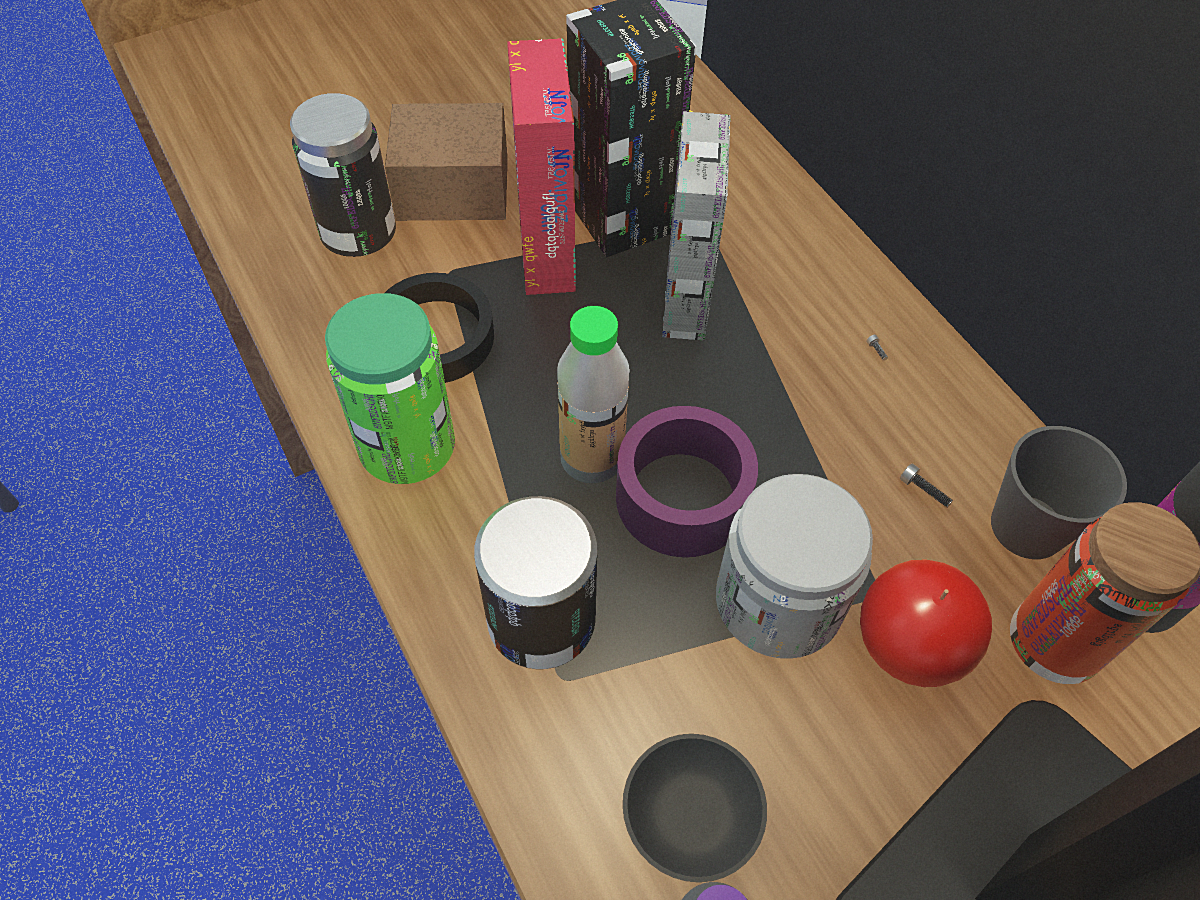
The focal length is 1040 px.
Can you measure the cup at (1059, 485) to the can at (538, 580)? 15.6 inches
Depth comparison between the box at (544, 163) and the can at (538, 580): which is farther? the box
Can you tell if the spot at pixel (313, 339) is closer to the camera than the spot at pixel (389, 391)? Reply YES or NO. NO
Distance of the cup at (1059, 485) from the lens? 29.5 inches
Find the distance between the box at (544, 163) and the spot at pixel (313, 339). 9.6 inches
